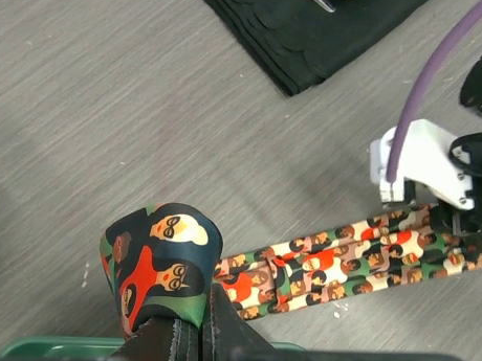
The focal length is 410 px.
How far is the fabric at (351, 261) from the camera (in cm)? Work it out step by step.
Physical size ≈ 6.7 cm
Edges: (344, 226), (359, 293)
Size in pixels = √((359 − 344)² + (293 − 226)²) = 69 px
Depth = focal length × physical size ÷ size in pixels = 410 × 6.7 ÷ 69 = 39.8 cm
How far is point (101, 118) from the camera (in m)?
0.406
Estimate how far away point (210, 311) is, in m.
0.109
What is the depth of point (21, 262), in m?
0.375
